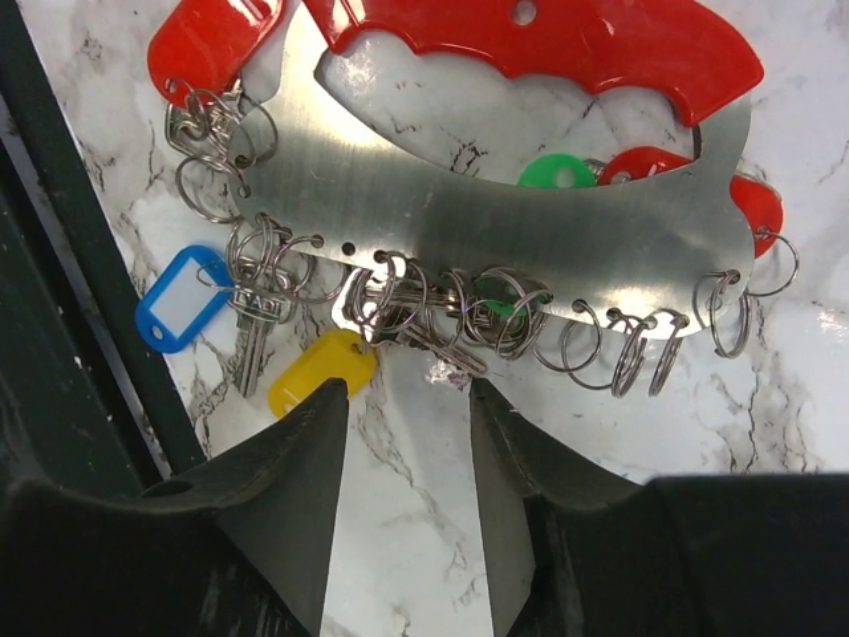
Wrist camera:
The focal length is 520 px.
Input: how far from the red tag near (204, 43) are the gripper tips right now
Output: 0.113 meters, roughly.
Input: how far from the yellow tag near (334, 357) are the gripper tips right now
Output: 0.034 meters, roughly.
